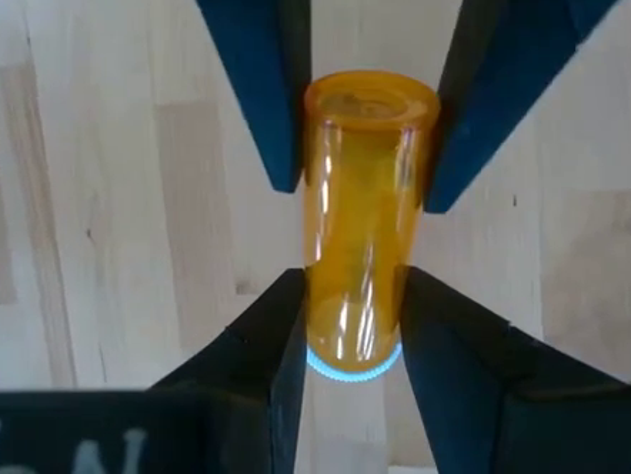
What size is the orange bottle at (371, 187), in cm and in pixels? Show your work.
True size ≈ 6.1 cm
Edge pixels: (371, 72), (371, 377)
Apparent size = 377 - 72 = 305 px
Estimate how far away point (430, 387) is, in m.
0.085
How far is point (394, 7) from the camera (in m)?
0.263
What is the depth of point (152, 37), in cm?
30.4
